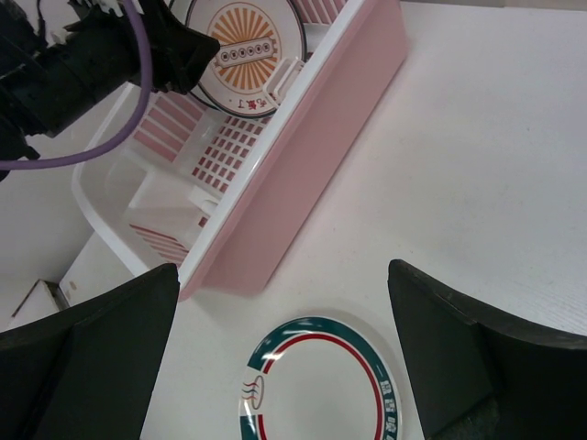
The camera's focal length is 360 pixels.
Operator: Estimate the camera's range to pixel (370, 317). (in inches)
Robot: 14.6 inches
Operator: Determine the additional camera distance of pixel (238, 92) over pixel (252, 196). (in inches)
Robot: 6.0 inches
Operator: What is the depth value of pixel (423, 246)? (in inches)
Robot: 14.6 inches
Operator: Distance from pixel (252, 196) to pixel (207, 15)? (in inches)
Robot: 10.2 inches
